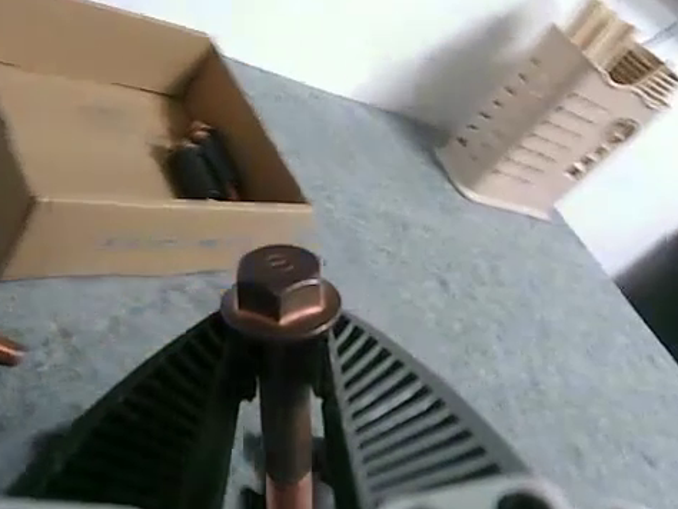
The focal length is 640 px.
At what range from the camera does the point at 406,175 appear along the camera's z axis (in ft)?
2.04

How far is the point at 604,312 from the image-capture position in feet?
2.22

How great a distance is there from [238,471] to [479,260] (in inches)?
14.14

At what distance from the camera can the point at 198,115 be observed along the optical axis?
41.6 cm

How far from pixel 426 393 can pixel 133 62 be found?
13.59 inches

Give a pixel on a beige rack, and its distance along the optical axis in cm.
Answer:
(558,113), 57.5 cm

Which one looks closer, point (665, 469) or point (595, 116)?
point (665, 469)

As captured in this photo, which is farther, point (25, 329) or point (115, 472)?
point (25, 329)

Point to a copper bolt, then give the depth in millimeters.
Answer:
(283, 293), 111 millimeters

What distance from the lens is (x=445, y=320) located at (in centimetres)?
47.7

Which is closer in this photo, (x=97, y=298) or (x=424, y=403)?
(x=424, y=403)

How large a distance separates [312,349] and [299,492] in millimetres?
34

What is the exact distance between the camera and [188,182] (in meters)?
0.38

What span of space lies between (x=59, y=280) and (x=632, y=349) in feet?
1.83

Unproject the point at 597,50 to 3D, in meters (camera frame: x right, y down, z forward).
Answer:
(0.239, -0.189, 0.606)

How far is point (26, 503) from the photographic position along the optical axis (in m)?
0.08

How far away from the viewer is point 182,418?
0.10m

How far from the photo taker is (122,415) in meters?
0.10

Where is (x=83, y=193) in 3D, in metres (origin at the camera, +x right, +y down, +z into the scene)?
(-0.134, -0.032, 0.331)
